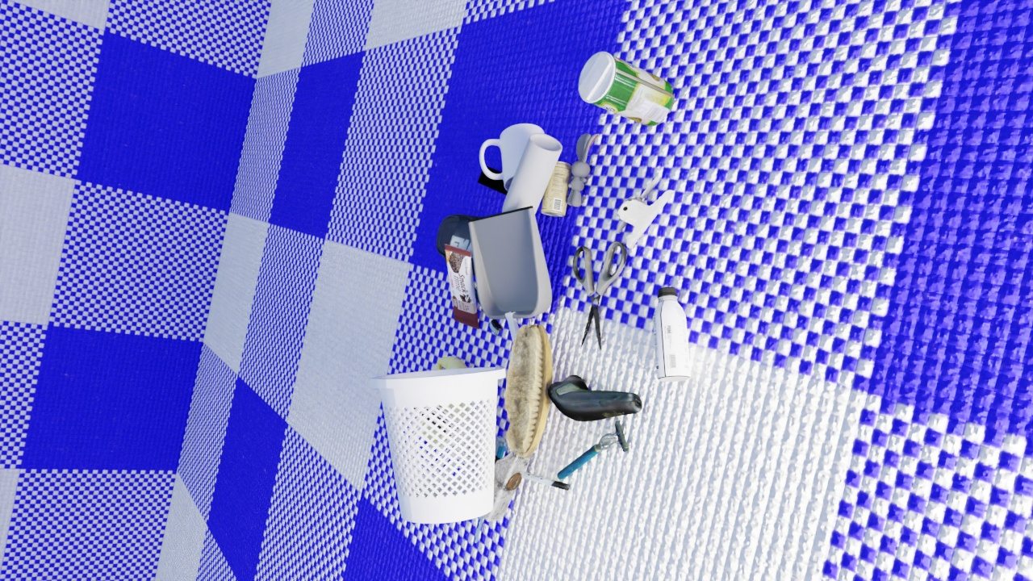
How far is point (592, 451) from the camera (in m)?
1.007
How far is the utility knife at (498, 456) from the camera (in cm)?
119.6
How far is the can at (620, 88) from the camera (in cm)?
99.3
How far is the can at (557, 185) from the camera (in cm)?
115.0
